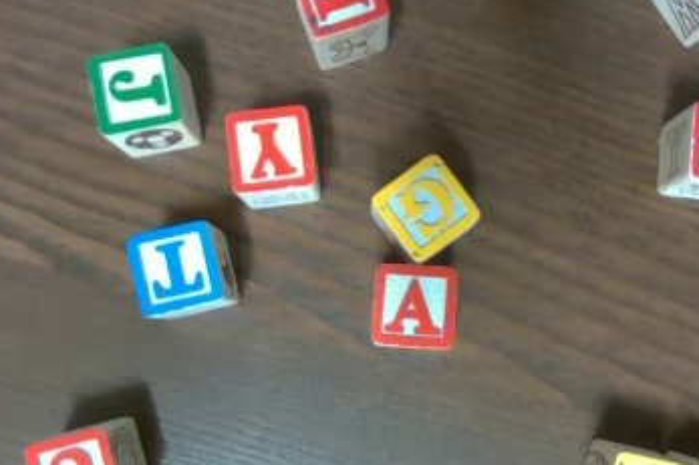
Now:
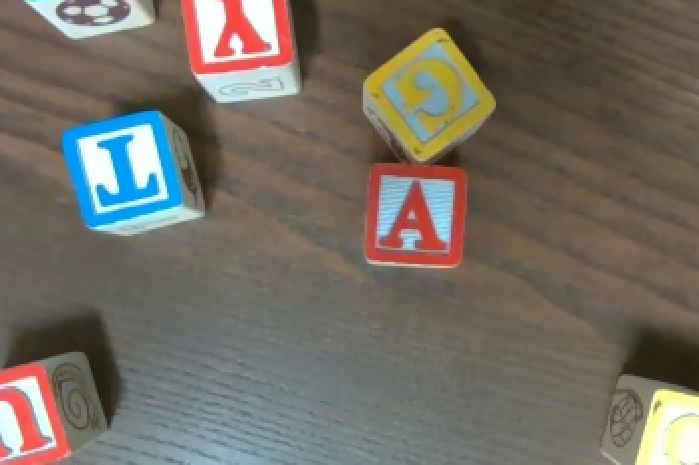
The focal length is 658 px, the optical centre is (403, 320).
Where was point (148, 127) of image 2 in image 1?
[196, 234]
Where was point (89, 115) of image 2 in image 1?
[144, 219]
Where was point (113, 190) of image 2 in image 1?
[166, 285]
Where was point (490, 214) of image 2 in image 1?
[479, 301]
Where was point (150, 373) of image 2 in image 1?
[188, 435]
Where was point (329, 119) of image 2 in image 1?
[343, 222]
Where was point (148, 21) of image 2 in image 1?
[195, 143]
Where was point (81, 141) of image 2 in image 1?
[142, 246]
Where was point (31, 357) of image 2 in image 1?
[88, 421]
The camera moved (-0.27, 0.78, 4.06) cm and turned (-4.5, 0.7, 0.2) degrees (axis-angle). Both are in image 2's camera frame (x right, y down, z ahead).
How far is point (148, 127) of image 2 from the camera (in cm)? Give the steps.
Match in image 1: (196, 234)
Lens distortion: small
Corrected for the turn = (196, 234) rotated by (4.5, -0.7, -0.2) degrees = (184, 181)
Disparity in y = 181 - 127 = 54 px
Pixels from centre = 181 - 320 = -139 px
Depth = (focal length · move down - pixels from centre · move ahead) / disparity = (658 · 0.78 - (-139) · 4.06) / 54 = (513.24 - (-564.34)) / 54 = 1077.58 / 54 = 20.0 cm
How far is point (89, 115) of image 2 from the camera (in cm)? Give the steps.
Match in image 1: (144, 219)
Lens distortion: small
Corrected for the turn = (144, 219) rotated by (4.5, -0.7, -0.2) degrees = (130, 166)
Disparity in y = 166 - 115 = 51 px
Pixels from centre = 166 - 320 = -154 px
Depth = (focal length · move down - pixels from centre · move ahead) / disparity = (658 · 0.78 - (-154) · 4.06) / 51 = (513.24 - (-625.24)) / 51 = 1138.48 / 51 = 22.3 cm
